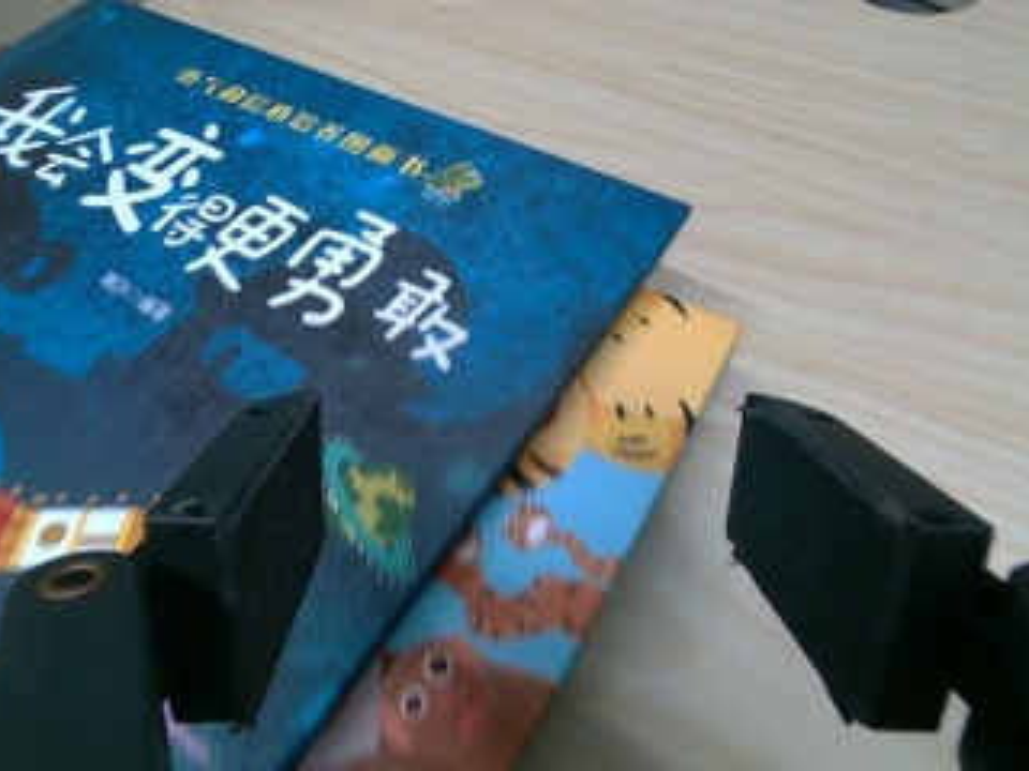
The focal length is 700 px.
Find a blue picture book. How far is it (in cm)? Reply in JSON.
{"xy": [178, 290], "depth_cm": 16.1}
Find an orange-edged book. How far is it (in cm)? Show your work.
Location: (583, 483)
Edge pixels: (484, 507), (613, 580)
Span in pixels = √((613 - 484)² + (580 - 507)²) = 148 px
Physical span ≈ 2.7 cm
Distance = focal length · physical span / span in pixels = 700 · 2.7 / 148 = 12.8 cm
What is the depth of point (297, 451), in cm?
8.3
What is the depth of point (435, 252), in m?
0.17
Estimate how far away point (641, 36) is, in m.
0.27
